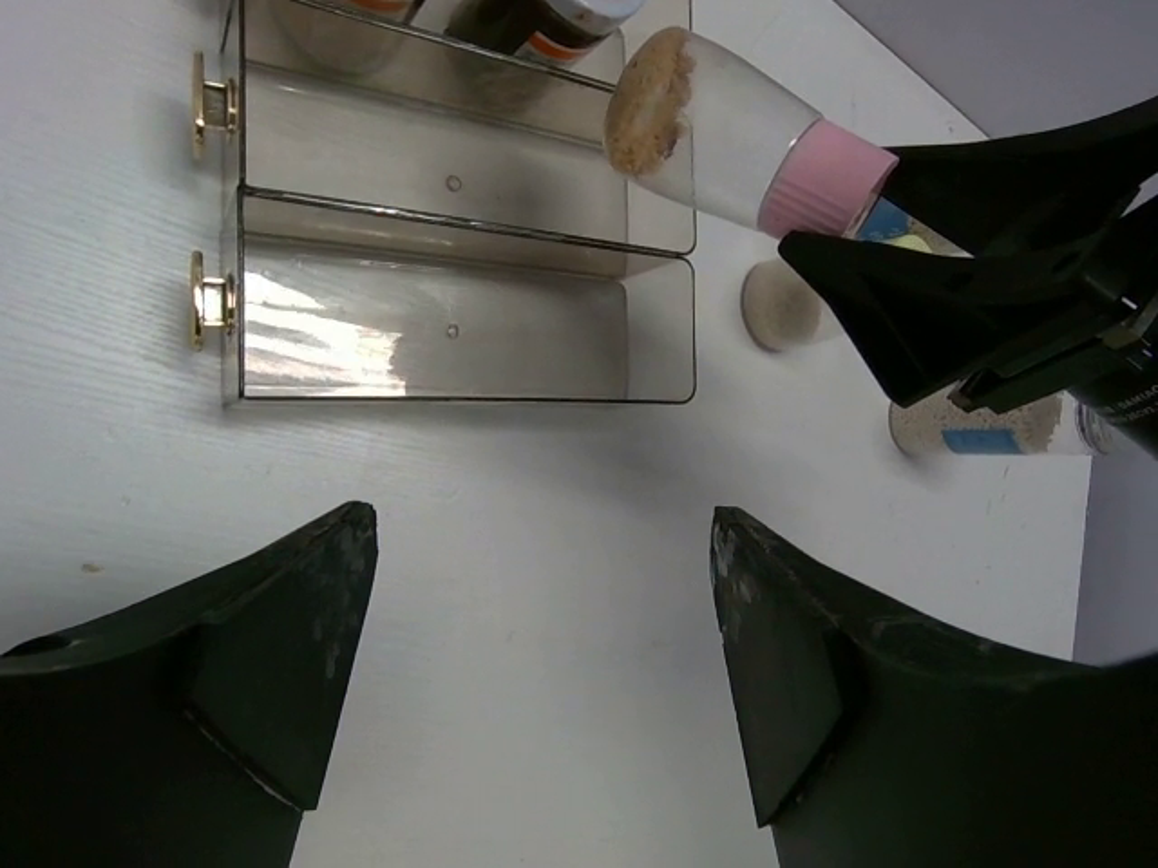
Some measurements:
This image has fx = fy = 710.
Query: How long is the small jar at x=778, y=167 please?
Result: 0.109 meters
